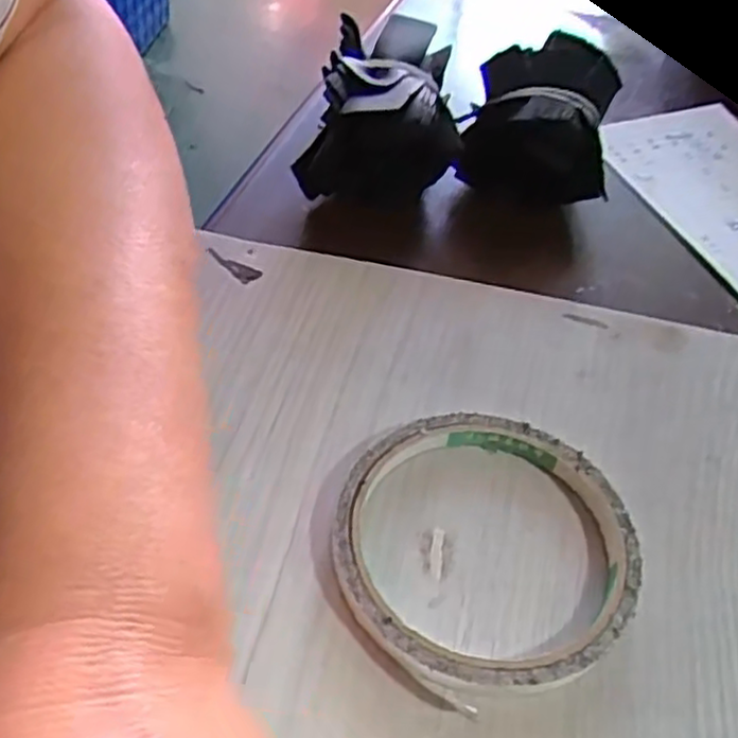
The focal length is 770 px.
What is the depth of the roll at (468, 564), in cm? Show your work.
Edge pixels: (332, 562), (642, 562)
True size: about 9.3 cm
Apparent size = 642 - 332 = 310 px
Depth = focal length * true size / apparent size = 770 * 9.3 / 310 = 23.1 cm
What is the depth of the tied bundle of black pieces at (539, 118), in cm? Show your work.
Edge pixels: (555, 30), (555, 204)
True size: about 8.1 cm
Apparent size = 204 - 30 = 174 px
Depth = focal length * true size / apparent size = 770 * 8.1 / 174 = 35.8 cm
